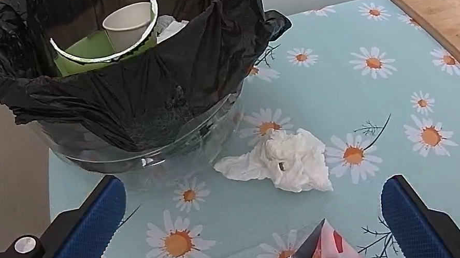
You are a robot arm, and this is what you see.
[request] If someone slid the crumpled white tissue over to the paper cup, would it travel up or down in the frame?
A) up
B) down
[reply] A
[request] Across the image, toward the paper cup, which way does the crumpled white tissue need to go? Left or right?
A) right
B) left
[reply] B
